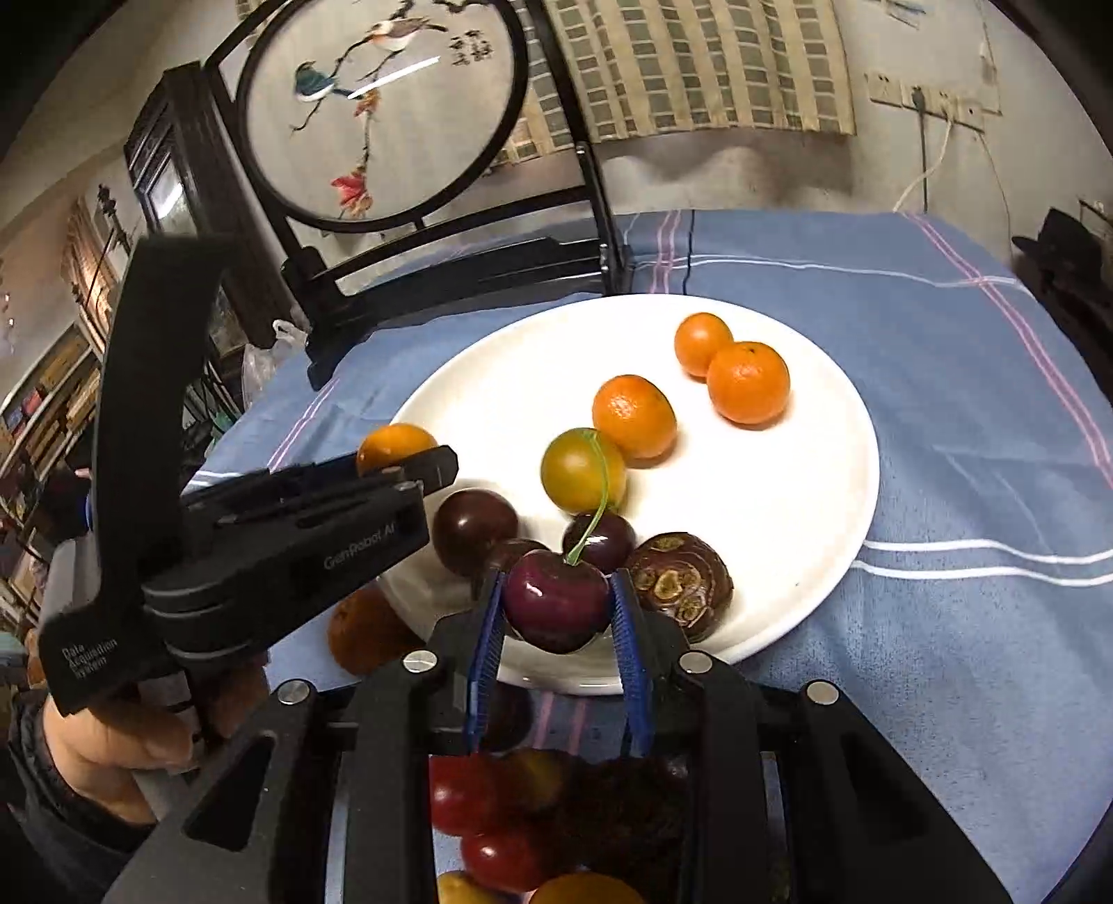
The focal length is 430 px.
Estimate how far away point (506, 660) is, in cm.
13.5
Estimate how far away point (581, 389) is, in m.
0.267
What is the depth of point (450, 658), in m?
0.080
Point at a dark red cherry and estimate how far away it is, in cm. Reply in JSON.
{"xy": [556, 608], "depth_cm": 10.5}
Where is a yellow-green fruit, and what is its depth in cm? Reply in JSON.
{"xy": [580, 468], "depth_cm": 17.7}
